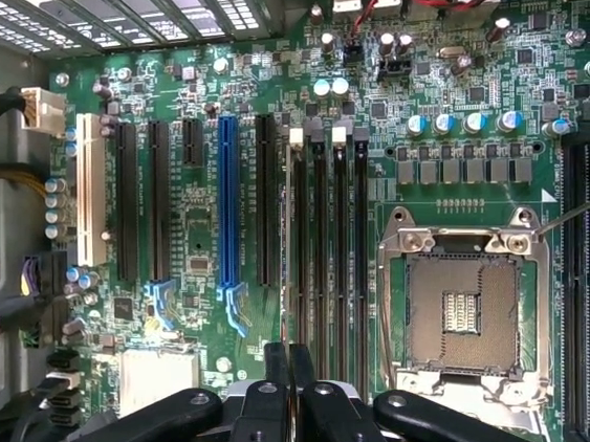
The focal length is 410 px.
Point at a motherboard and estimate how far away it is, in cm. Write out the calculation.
Location: (325, 190)
Endpoints: (316, 372), (319, 3)
Size in the image = √((319 − 316)² + (372 − 3)²) = 369 px
Physical size ≈ 18.9 cm
Depth = focal length × physical size / size in the image = 410 × 18.9 / 369 = 21.0 cm
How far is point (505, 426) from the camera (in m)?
0.187
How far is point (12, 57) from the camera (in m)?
0.234
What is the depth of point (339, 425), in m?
0.092
